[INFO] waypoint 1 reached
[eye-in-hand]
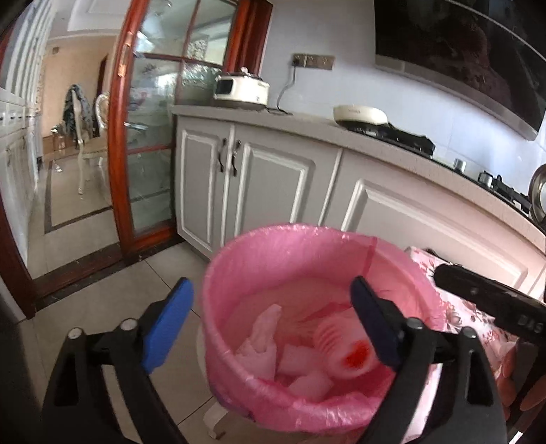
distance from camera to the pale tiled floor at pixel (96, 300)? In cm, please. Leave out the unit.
72.9
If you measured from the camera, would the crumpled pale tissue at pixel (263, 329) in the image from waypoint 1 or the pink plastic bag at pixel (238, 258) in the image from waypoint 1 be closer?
pink plastic bag
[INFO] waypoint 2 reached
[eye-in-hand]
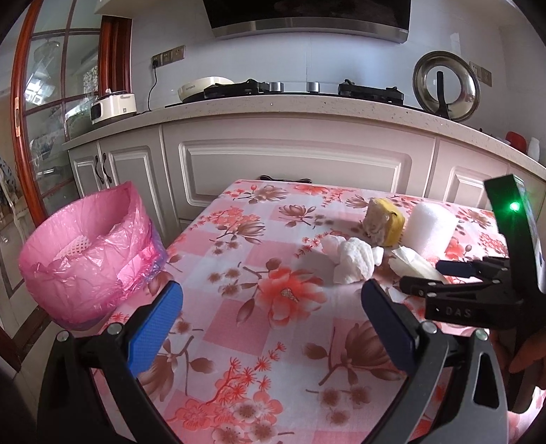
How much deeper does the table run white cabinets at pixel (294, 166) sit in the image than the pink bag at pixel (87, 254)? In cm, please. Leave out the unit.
35.5
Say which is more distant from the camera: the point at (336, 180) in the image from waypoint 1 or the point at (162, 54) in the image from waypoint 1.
point at (162, 54) in the image from waypoint 1
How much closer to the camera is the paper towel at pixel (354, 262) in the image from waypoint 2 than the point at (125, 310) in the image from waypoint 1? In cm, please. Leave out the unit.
54.5
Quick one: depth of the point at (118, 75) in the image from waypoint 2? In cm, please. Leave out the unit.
93.4
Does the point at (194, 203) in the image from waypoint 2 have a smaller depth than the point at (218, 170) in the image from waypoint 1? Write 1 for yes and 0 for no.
1
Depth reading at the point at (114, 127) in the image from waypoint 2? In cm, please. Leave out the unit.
54.9
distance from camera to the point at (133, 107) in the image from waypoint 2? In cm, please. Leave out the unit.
91.8
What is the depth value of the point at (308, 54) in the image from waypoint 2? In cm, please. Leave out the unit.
78.1
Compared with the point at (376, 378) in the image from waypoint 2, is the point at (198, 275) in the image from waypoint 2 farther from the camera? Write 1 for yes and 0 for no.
1
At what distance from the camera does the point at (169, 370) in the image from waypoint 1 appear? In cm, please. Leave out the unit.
57.9
